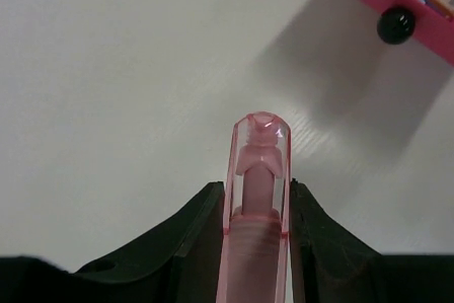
Is the round black knob thinner than 0.6 inches in width?
a) No
b) Yes
a
Move the round black knob, not the camera: which way, horizontally, gets it centred in the image?
a) left
b) right
a
